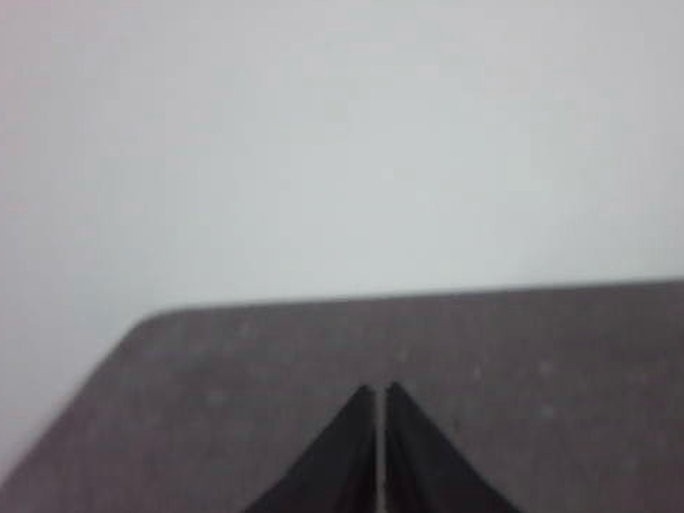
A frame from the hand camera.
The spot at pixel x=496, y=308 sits 72.8 cm from the camera.
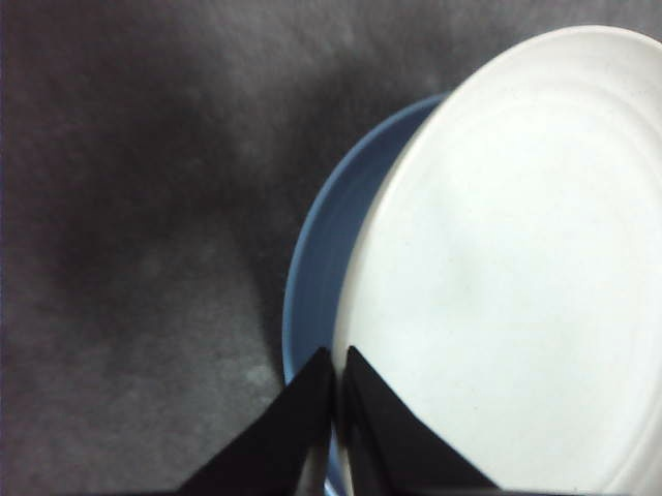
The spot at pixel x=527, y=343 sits 16.4 cm from the camera.
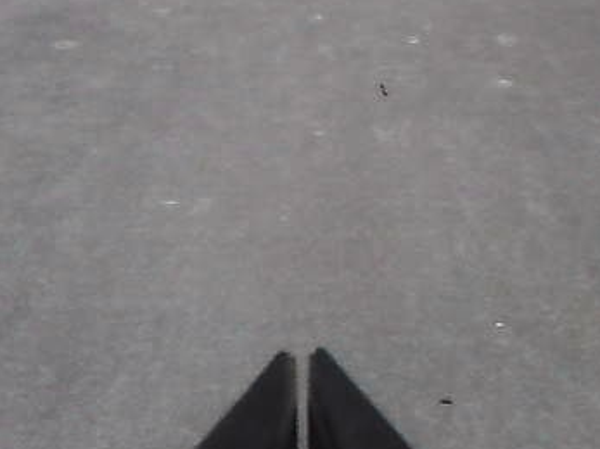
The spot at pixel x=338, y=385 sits 10.9 cm from the camera.
